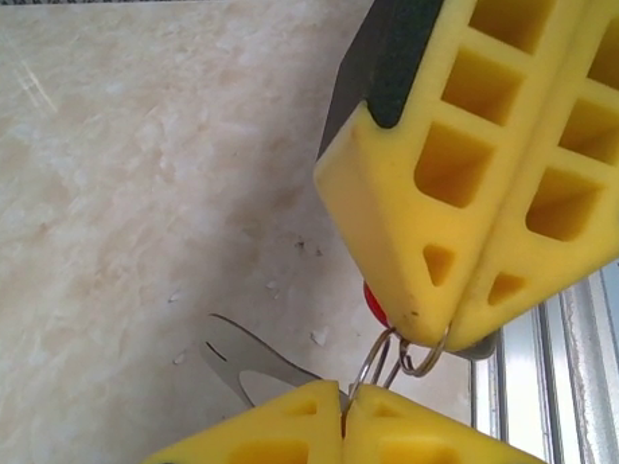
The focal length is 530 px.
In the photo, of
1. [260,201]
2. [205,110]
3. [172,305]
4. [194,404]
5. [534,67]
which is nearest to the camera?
[534,67]

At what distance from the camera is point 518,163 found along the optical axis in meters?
0.076

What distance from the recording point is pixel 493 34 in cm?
8.1

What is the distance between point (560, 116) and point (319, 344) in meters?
0.301

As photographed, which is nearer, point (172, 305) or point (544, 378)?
point (544, 378)

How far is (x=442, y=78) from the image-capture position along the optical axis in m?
0.072

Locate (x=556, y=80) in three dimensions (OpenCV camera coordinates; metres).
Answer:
(0.036, -0.022, 0.074)

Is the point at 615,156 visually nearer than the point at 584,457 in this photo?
Yes

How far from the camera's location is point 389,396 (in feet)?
0.276

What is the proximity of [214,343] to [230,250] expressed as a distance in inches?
3.11

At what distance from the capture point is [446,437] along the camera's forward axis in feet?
0.236

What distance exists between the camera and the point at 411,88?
72 mm

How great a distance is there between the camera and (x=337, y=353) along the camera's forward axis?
0.355 m

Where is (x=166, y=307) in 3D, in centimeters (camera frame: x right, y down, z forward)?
(-10.5, 5.5, 39.7)

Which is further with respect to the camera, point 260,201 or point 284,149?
point 284,149

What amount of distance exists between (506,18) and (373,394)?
0.205ft

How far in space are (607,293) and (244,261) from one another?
0.261 metres

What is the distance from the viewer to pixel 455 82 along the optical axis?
3.06 inches

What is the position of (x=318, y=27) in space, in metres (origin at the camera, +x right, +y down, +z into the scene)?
(0.010, -0.237, 0.607)

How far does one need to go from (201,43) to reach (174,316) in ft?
1.193

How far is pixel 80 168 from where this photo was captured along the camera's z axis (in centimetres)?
50.9

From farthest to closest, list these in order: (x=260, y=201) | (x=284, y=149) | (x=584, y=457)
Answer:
(x=284, y=149)
(x=260, y=201)
(x=584, y=457)
